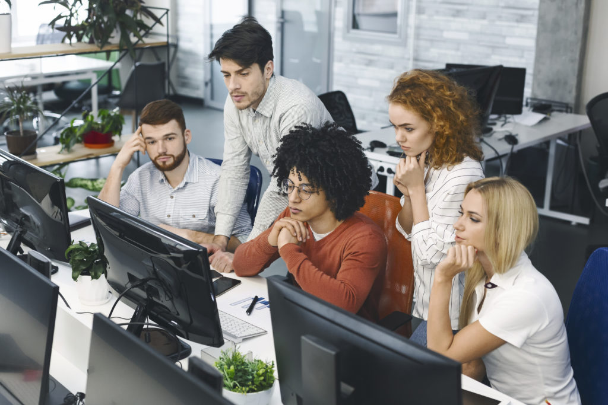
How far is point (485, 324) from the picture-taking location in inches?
63.9

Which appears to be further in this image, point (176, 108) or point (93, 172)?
point (93, 172)

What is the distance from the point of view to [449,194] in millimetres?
2031

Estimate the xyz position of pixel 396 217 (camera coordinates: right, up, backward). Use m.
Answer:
(0.31, -0.05, -2.21)

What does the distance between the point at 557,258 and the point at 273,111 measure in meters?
2.42

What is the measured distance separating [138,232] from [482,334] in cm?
90

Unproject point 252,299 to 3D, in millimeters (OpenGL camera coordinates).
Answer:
(-166, -312, -2127)

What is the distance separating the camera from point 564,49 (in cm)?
521

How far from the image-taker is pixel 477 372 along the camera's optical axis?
1.80m

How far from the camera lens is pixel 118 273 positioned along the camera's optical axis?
6.13ft

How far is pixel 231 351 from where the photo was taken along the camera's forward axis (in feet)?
5.24

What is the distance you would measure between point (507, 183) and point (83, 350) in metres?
1.25

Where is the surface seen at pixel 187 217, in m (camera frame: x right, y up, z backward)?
(-0.48, -0.06, -2.72)

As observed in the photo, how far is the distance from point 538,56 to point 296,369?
15.4 ft

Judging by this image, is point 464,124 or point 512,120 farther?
point 512,120

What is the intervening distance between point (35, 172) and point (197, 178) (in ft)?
2.56

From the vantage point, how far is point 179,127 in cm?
264

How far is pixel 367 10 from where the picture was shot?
6477 mm

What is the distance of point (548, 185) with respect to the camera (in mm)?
4820

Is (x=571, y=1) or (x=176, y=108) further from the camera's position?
(x=571, y=1)

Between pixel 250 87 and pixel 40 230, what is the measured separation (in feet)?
2.87

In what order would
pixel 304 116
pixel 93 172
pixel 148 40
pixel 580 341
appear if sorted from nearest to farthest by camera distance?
pixel 580 341, pixel 304 116, pixel 93 172, pixel 148 40

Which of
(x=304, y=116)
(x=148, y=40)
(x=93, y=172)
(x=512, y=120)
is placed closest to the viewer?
(x=304, y=116)
